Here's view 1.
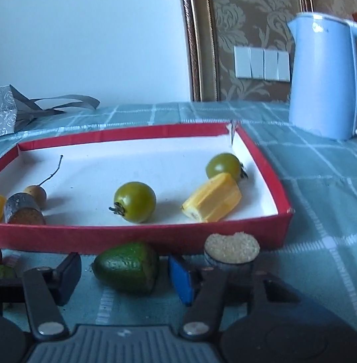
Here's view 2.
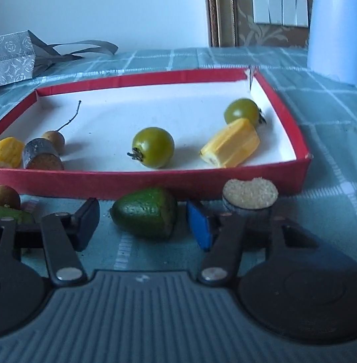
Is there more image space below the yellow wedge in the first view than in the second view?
no
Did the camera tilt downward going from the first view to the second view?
yes
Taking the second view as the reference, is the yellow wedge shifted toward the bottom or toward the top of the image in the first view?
toward the bottom
